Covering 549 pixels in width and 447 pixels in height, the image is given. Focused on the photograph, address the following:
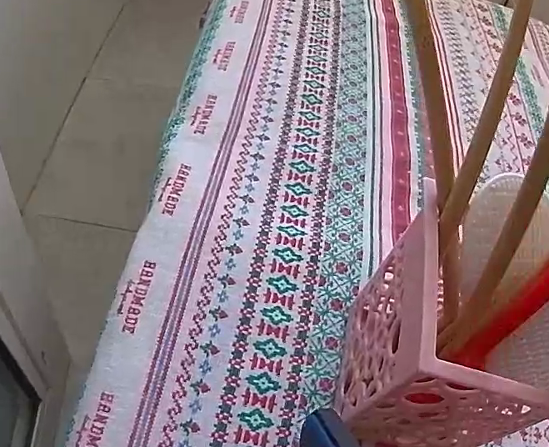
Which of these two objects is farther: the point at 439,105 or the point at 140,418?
the point at 140,418

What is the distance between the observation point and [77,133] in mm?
736

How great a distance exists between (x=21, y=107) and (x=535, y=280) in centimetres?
58.8

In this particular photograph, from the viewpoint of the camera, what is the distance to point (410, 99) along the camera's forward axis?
406 millimetres

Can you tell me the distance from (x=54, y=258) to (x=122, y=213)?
0.368 ft

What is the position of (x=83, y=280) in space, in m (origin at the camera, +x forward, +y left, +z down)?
(0.605, 0.236, 0.070)

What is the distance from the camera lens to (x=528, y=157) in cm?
40.5

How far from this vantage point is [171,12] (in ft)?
3.189

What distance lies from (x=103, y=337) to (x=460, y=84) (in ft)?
1.228

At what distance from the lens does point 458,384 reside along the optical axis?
15.2 centimetres

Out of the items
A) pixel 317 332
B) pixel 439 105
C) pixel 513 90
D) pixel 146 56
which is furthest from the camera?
pixel 146 56

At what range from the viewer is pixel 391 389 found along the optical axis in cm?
17.1

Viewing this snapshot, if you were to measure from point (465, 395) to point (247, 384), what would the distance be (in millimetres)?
109

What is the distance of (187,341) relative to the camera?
9.46 inches

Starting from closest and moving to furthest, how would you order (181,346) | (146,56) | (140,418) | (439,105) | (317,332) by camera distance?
(439,105) < (140,418) < (181,346) < (317,332) < (146,56)

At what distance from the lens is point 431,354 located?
0.151 meters

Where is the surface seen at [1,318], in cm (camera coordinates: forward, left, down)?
(30.1, 17.9, 6.1)

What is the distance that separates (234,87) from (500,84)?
236 millimetres

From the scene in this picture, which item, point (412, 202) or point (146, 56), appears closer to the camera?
point (412, 202)

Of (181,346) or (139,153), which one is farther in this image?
(139,153)

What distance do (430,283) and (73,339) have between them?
1.644 feet

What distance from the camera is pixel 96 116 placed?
0.763m

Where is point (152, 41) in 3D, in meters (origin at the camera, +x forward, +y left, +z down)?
(0.904, 0.213, -0.346)
